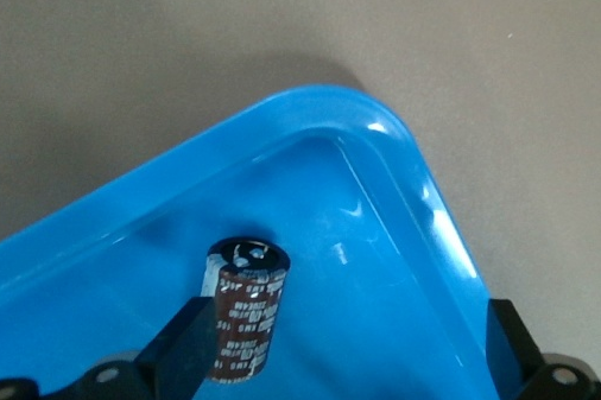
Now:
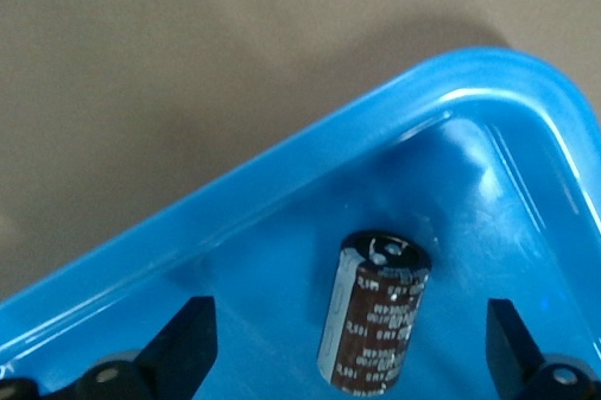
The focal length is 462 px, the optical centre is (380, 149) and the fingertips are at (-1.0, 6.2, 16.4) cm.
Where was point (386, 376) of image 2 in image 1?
[250, 364]
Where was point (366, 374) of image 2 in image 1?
[231, 363]
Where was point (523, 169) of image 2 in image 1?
[373, 188]
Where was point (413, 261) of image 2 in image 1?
[273, 262]
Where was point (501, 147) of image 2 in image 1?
[355, 169]
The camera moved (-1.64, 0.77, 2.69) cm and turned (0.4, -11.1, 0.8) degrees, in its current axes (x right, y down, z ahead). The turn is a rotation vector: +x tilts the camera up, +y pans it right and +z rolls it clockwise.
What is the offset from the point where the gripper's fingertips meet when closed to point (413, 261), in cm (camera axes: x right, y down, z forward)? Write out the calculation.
In image 1: (273, 262)
Lens distortion: small
Corrected for the turn = (273, 262) rotated by (-0.4, 11.1, -0.8) degrees = (366, 263)
Parallax in x = 366 - 413 = -47 px
Pixels from centre = 366 - 380 = -14 px
Depth = (focal length * move right - pixels from centre * move ahead) / parallax = (462 * (-1.64) - (-14) * 2.69) / (-47) = (-757.68 - (-37.66)) / (-47) = -720.02 / (-47) = 15.3 cm
Right of the camera = (x - centre x) * depth / focal length = (413 - 380) * 15.3 / 462 = 1.1 cm
Down from the camera = (y - centre y) * depth / focal length = (261 - 149) * 15.3 / 462 = 3.7 cm
Offset = (right, down, depth) - fingertips = (1.1, 3.7, 15.3) - (-1.0, 6.2, 16.4) = (2.1, -2.5, -1.1) cm
Would closing now pinch that exact spot? no
